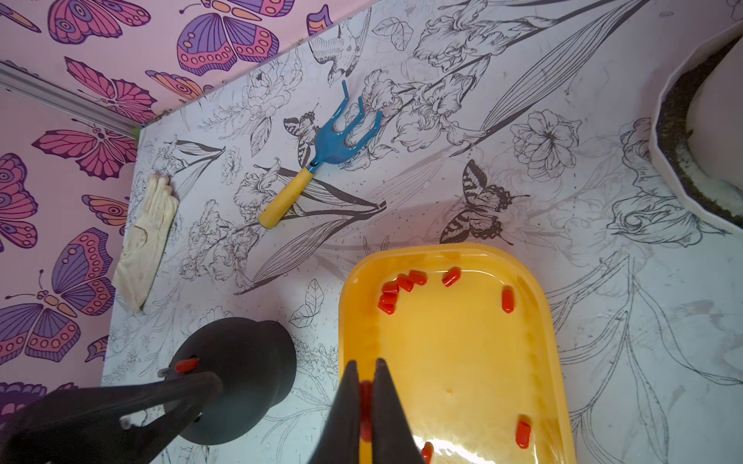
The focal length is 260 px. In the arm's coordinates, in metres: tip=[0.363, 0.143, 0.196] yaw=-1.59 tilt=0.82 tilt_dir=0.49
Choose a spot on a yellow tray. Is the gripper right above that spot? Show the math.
Yellow tray: pixel (473, 361)
Going straight down, the gripper lands at: (454, 324)
Offset right in the image ≈ 0.014 m
Offset up in the image ≈ -0.030 m
Image right, in the arm's axes = (cos(yaw), sin(yaw)) = (cos(-1.59), sin(-1.59)) = (-0.019, -1.000)
Image up, in the arm's axes = (-sin(yaw), cos(yaw)) = (1.000, -0.019)
Move = offset right * image right + offset up * image up = 0.014 * (-0.019, -1.000) + (-0.030) * (1.000, -0.019) = (-0.030, -0.013) m
Target = tip + move = (0.363, 0.143) + (-0.030, -0.013) = (0.333, 0.130) m
Distance to move = sqrt((-0.030)^2 + (-0.013)^2) = 0.033 m
Lined up (within 0.02 m)? 0.033 >= 0.02, so no
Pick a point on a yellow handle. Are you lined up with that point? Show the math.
Yellow handle: pixel (277, 208)
Going straight down, the gripper lands at: (454, 324)
Offset right in the image ≈ -0.227 m
Offset up in the image ≈ 0.134 m
Image right, in the arm's axes = (cos(yaw), sin(yaw)) = (cos(-1.59), sin(-1.59)) = (-0.019, -1.000)
Image up, in the arm's axes = (-sin(yaw), cos(yaw)) = (1.000, -0.019)
Move = offset right * image right + offset up * image up = -0.227 * (-0.019, -1.000) + 0.134 * (1.000, -0.019) = (0.138, 0.224) m
Target = tip + move = (0.363, 0.143) + (0.138, 0.224) = (0.501, 0.367) m
Distance to move = sqrt(0.138^2 + 0.224^2) = 0.263 m
Lined up (within 0.02 m)? 0.263 >= 0.02, so no
